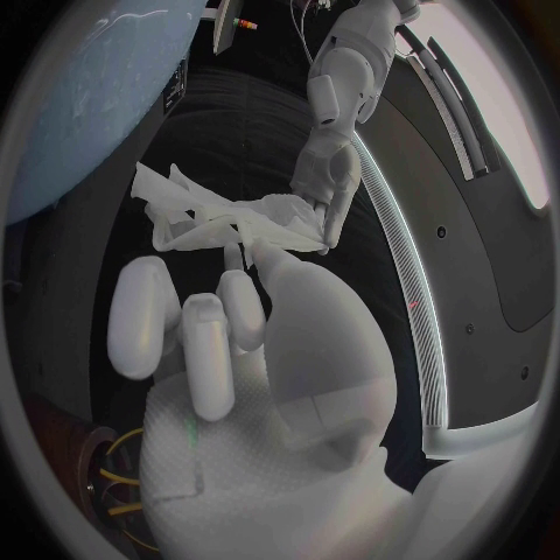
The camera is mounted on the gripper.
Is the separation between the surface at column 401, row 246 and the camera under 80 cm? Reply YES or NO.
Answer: NO
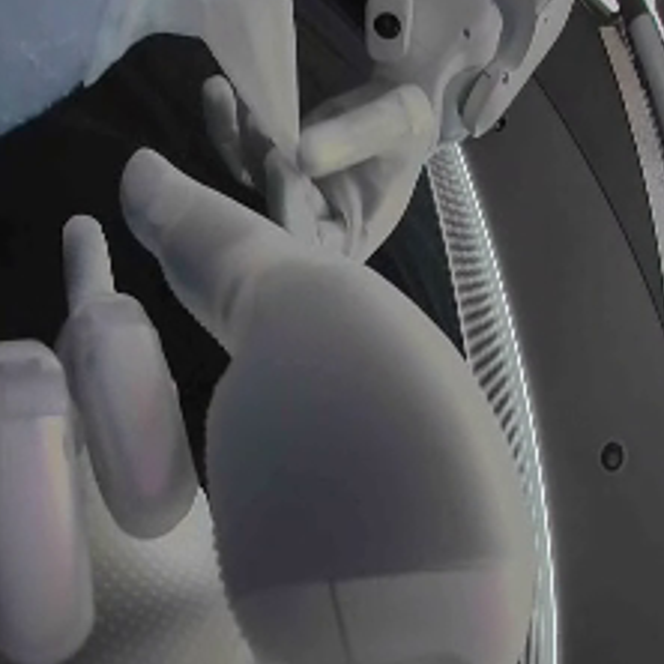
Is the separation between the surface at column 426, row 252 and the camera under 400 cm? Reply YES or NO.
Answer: YES
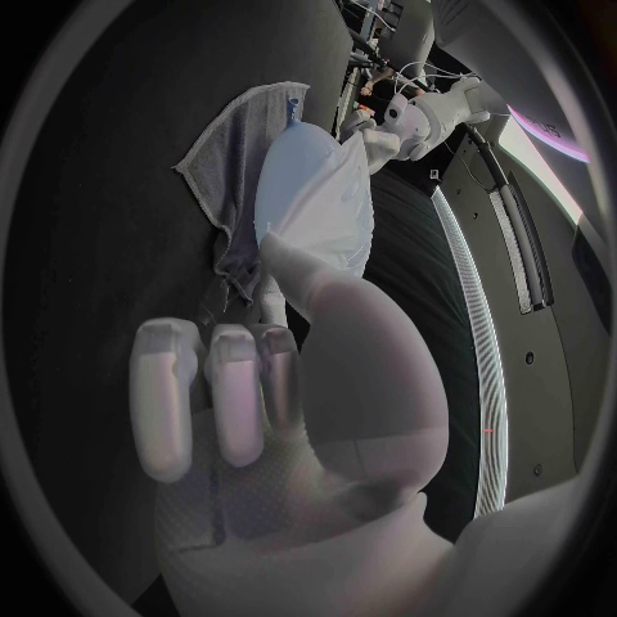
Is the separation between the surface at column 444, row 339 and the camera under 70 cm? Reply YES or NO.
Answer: NO
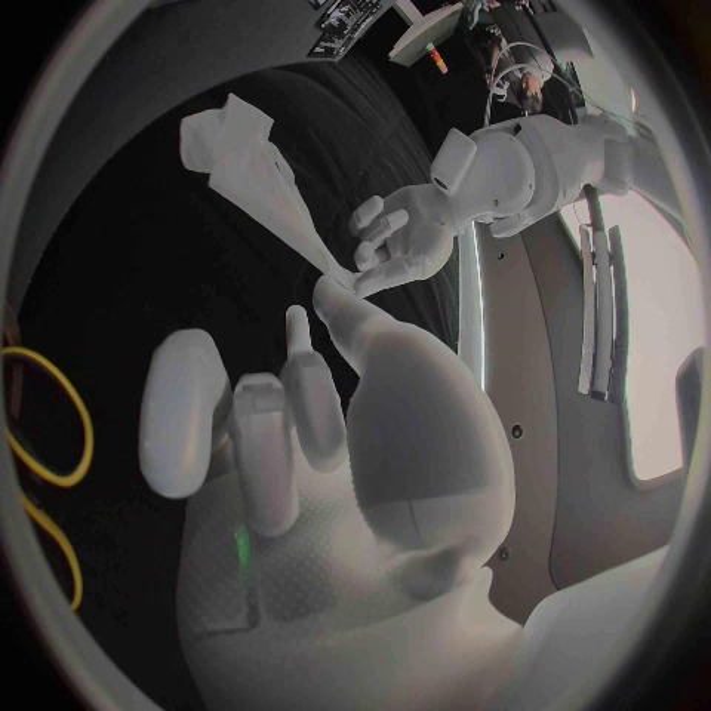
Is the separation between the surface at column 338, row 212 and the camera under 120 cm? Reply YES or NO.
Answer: YES
